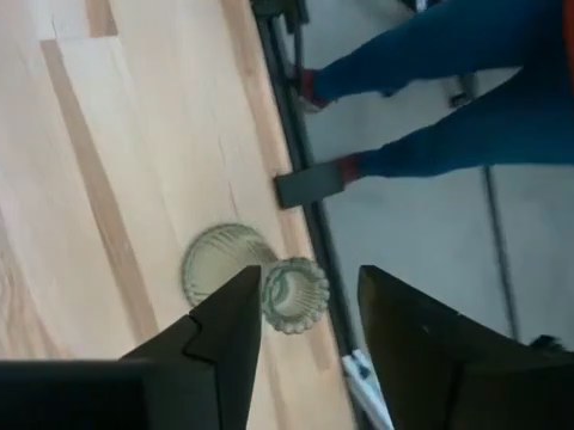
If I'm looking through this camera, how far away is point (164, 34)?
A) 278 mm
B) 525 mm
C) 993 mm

A) 278 mm

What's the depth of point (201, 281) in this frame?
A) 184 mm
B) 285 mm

B) 285 mm

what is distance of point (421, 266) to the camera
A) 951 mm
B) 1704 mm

B) 1704 mm

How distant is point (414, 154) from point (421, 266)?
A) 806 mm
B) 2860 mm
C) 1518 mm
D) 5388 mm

A) 806 mm

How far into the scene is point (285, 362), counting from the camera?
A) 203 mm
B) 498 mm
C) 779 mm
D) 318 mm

D) 318 mm

